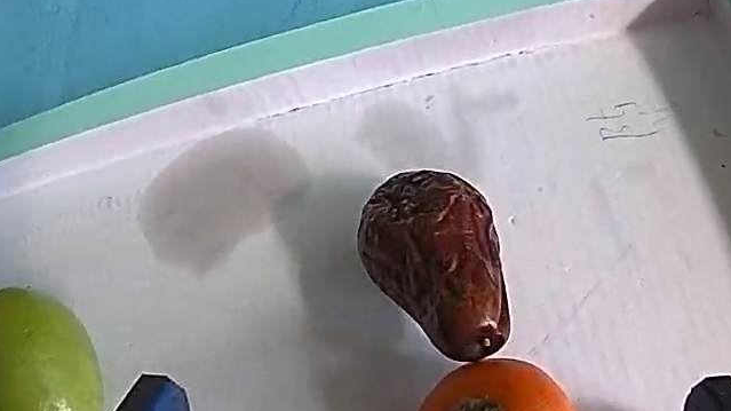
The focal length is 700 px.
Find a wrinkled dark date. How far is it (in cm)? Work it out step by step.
Pixel: (424, 227)
Edge pixels: (413, 171), (450, 358)
Size in the image = sqrt((450 - 413)^2 + (358 - 171)^2) = 191 px
Actual size: about 4.5 cm
Distance from the camera = focal length * actual size / size in the image = 700 * 4.5 / 191 = 16.5 cm
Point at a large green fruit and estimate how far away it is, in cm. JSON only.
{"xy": [31, 356], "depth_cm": 16.4}
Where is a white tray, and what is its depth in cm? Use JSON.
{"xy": [678, 237], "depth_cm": 18.4}
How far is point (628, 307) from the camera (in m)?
0.177
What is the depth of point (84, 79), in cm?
26.2
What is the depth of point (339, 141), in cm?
22.0
